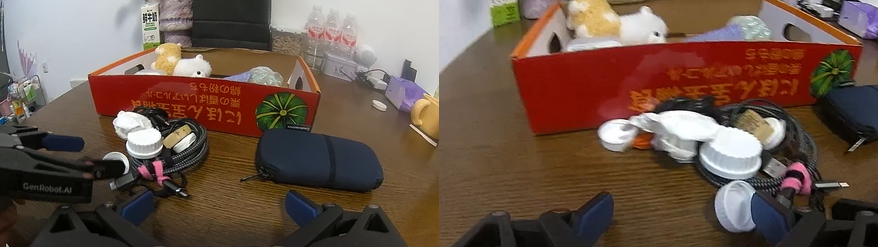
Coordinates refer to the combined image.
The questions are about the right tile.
camera-nearest of the navy zip pouch near (875, 111) and the ribbed white cap near (730, 155): The ribbed white cap.
depth reading for the red cardboard box near (685, 85): 8.8 in.
the ribbed white cap near (730, 155) physical width: 1.6 in.
